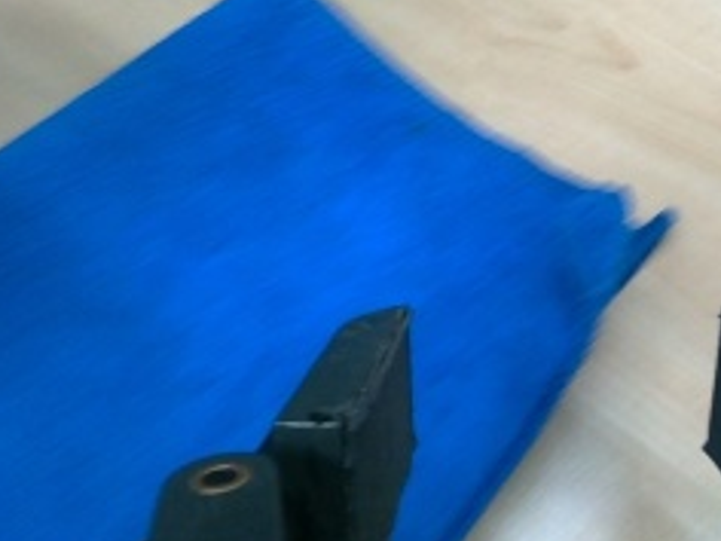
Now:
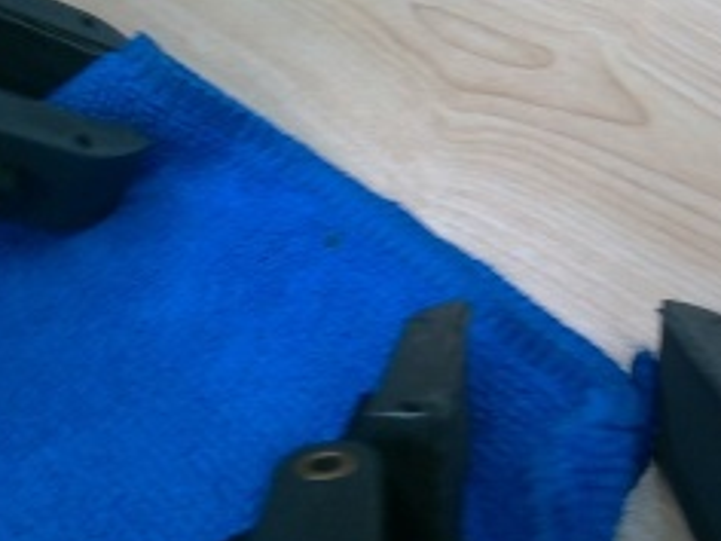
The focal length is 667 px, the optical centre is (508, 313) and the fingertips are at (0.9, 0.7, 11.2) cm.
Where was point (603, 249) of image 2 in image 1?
[608, 142]
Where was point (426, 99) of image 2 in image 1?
[478, 46]
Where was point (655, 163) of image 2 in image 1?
[643, 92]
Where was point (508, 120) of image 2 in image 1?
[537, 61]
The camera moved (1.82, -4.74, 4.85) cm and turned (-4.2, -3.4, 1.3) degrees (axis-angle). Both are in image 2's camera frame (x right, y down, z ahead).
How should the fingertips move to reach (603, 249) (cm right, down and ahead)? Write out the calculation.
Match in image 1: (608, 142)
Lens distortion: small
Corrected for the turn = (608, 142) rotated by (4.2, 3.4, -1.3) degrees = (647, 84)
Shift in y = 84 - 249 = -165 px
Pixels from centre = 84 - 313 = -229 px
Depth = (focal length × move down - pixels from centre × move ahead) / shift = (667 × (-4.74) - (-229) × 4.85) / (-165) = (-3161.58 - (-1110.65)) / (-165) = -2050.93 / (-165) = 12.4 cm
Right of the camera = (x - centre x) × depth / focal length = (603 - 508) × 12.4 / 667 = 1.8 cm
Down from the camera = (y - centre y) × depth / focal length = (249 - 313) × 12.4 / 667 = -1.2 cm
From the fingertips = (right, down, depth) - fingertips = (1.8, -1.2, 12.4) - (0.9, 0.7, 11.2) = (0.9, -1.9, 1.2) cm
Between the fingers? no
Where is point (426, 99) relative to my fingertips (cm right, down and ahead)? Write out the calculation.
Match in image 1: (478, 46)
Lens distortion: small
Corrected for the turn = (478, 46) rotated by (4.2, 3.4, -1.3) degrees = (510, -12)
Shift in y = -12 - 99 = -111 px
Pixels from centre = -12 - 313 = -325 px
Depth = (focal length × move down - pixels from centre × move ahead) / shift = (667 × (-4.74) - (-325) × 4.85) / (-111) = (-3161.58 - (-1576.25)) / (-111) = -1585.33 / (-111) = 14.3 cm
Right of the camera = (x - centre x) × depth / focal length = (426 - 508) × 14.3 / 667 = -1.8 cm
Down from the camera = (y - centre y) × depth / focal length = (99 - 313) × 14.3 / 667 = -4.6 cm
From the fingertips = (right, down, depth) - fingertips = (-1.8, -4.6, 14.3) - (0.9, 0.7, 11.2) = (-2.7, -5.3, 3.1) cm
Between the fingers? no
